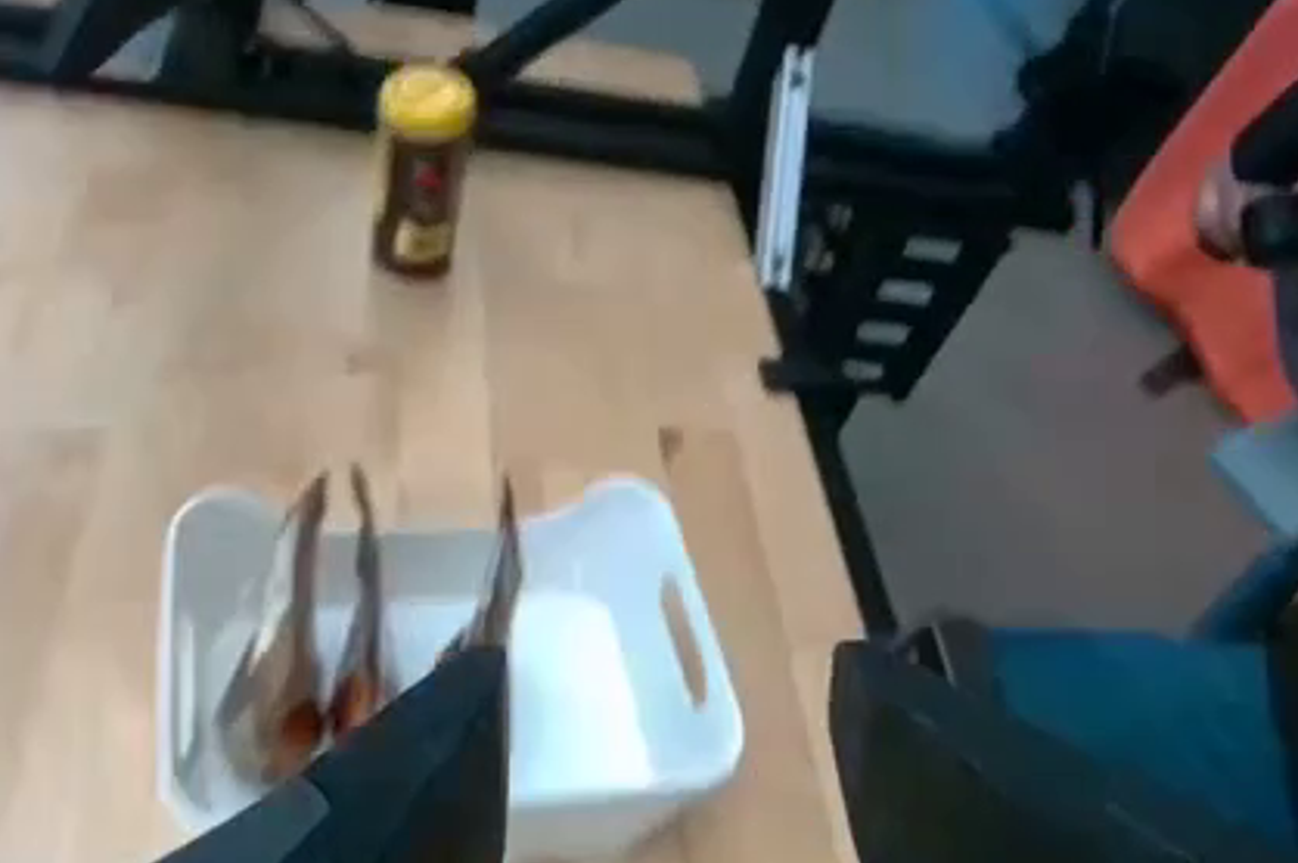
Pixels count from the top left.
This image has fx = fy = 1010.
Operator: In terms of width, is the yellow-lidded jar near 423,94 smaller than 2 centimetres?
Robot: Nope.
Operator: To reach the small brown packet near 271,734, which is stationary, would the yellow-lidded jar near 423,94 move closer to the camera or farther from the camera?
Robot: Closer.
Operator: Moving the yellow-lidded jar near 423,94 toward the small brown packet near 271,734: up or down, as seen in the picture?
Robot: Down.
